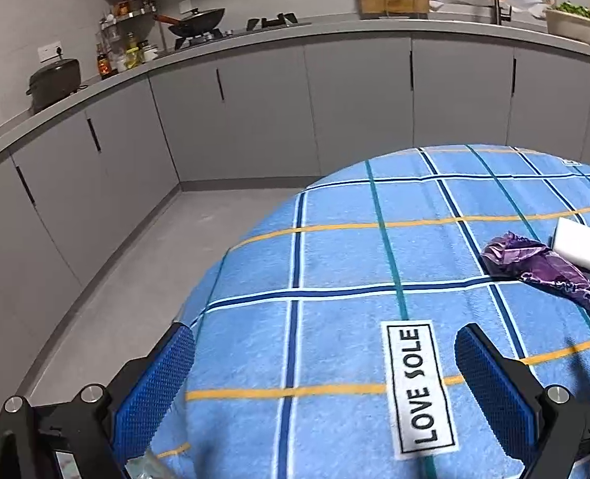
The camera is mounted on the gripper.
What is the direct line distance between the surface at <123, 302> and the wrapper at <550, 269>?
About 1.35m
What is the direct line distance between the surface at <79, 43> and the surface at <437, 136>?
About 2.07m
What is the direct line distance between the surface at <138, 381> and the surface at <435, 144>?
About 1.41m
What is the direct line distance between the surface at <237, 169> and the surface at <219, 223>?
About 0.31m
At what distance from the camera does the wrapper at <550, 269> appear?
About 0.20m
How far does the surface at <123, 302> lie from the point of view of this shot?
About 1.17m
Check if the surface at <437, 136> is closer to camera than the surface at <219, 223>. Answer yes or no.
Yes
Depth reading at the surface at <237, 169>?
About 1.61m
